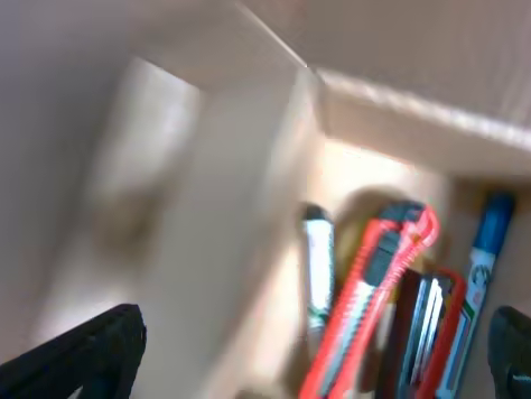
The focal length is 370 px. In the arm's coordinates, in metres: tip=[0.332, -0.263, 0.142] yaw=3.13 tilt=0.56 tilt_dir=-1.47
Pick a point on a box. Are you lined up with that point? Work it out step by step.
Box: pixel (315, 136)
Spot straight below the gripper: (322, 272)
Offset right in the picture ≈ -0.005 m
Offset up in the picture ≈ 0.089 m
Picture right, in the arm's axes = (cos(yaw), sin(yaw)) = (cos(3.13), sin(3.13)) = (-1.000, 0.012)
Picture up, in the arm's axes = (-sin(yaw), cos(yaw)) = (-0.012, -1.000)
Move = offset right × picture right + offset up × picture up = -0.005 × (-1.000, 0.012) + 0.089 × (-0.012, -1.000) = (0.004, -0.089) m
Target = tip + move = (0.332, -0.263) + (0.004, -0.089) = (0.336, -0.352) m
Distance to move = √(0.004² + (-0.089)²) = 0.089 m
Lined up (within 0.02 m)? 0.089 ≥ 0.02, so no
